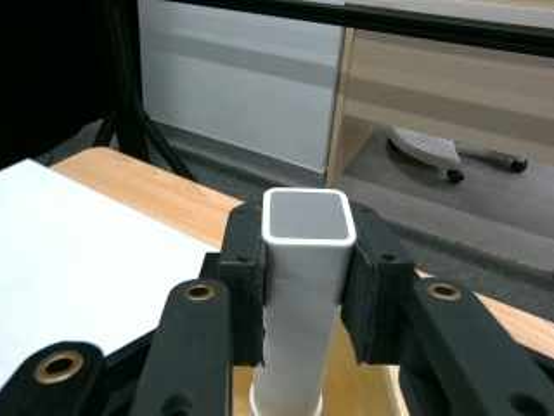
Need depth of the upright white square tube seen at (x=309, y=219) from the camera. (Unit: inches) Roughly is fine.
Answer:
About 4 inches.
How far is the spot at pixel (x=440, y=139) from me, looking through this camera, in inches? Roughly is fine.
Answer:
I'd estimate 66 inches.
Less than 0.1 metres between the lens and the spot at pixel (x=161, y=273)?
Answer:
Nope.
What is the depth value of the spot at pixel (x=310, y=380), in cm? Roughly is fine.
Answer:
Maybe 12 centimetres.
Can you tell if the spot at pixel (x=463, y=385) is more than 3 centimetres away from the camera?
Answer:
Yep.
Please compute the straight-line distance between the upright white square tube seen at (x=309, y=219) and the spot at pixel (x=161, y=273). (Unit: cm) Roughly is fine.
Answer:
Somewhere around 26 centimetres.
